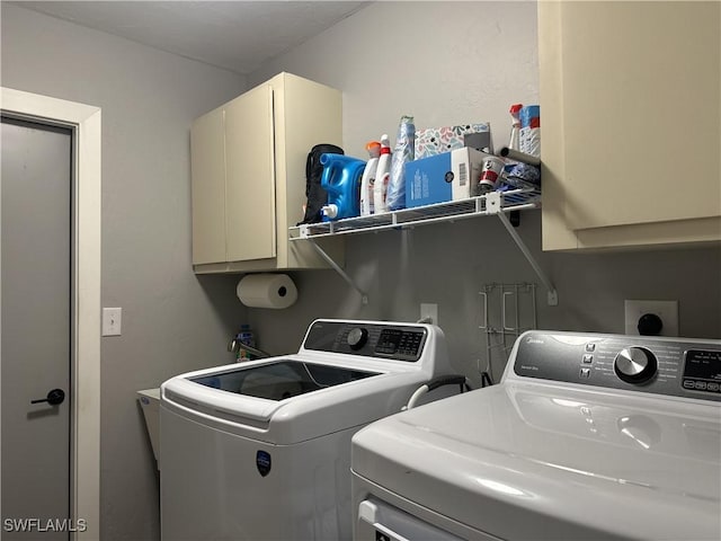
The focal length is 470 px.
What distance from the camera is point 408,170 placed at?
4.85 ft

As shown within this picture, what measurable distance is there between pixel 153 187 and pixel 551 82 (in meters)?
1.97

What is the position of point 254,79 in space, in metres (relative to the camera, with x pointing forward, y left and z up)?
(2.71, 0.61, 1.09)

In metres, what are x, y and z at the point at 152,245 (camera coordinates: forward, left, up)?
(2.38, 1.04, 0.13)

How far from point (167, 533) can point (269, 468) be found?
0.62 meters

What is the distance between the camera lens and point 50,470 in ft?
6.89

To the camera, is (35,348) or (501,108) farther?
(35,348)

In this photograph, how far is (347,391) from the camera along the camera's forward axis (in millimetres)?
1172

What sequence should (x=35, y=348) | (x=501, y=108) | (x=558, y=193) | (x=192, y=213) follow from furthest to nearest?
(x=192, y=213), (x=35, y=348), (x=501, y=108), (x=558, y=193)

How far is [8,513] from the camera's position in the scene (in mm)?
2004

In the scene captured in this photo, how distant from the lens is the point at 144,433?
2303 mm

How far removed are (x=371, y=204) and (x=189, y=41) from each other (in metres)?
1.42

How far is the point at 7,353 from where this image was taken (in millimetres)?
2023

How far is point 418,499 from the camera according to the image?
29.6 inches

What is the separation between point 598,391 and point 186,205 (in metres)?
2.16

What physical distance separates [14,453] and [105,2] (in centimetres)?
195

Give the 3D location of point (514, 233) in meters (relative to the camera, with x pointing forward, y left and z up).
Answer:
(1.30, -0.42, 0.10)

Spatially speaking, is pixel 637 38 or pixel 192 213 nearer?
pixel 637 38

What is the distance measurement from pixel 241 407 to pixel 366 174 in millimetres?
924

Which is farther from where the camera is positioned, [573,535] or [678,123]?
[678,123]

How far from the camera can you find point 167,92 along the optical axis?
2447 millimetres

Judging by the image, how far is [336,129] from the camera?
2.13 m

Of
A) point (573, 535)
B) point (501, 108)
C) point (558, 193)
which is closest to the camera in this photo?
point (573, 535)
